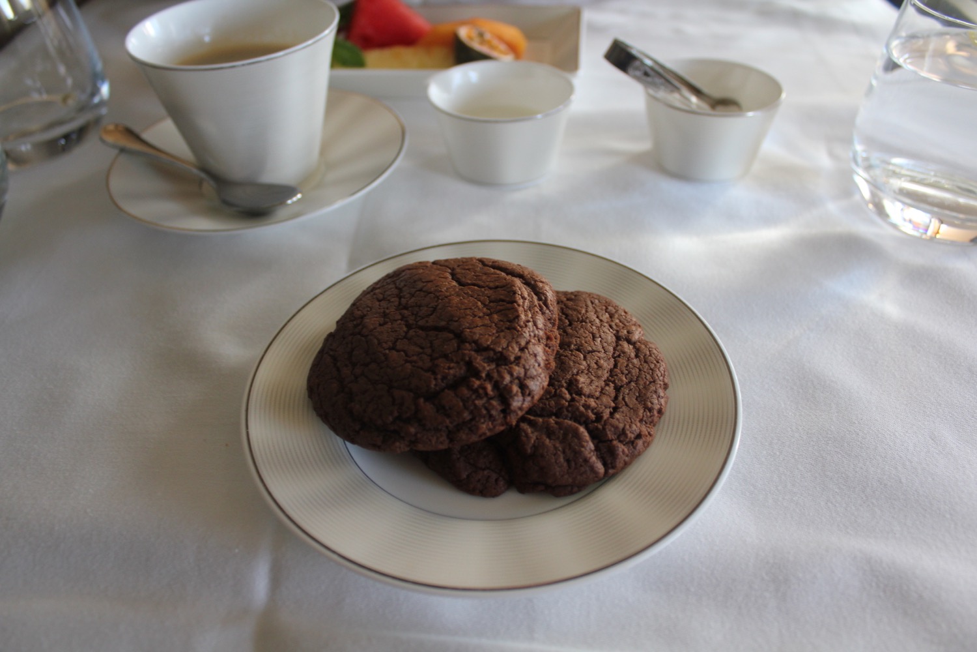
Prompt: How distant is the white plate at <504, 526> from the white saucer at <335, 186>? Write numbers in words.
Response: Twenty centimetres.

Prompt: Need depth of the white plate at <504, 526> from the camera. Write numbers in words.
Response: Twenty-two centimetres.

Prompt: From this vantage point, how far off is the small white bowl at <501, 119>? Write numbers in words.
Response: Thirty-four centimetres.

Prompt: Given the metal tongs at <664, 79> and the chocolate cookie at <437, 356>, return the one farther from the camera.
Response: The metal tongs.

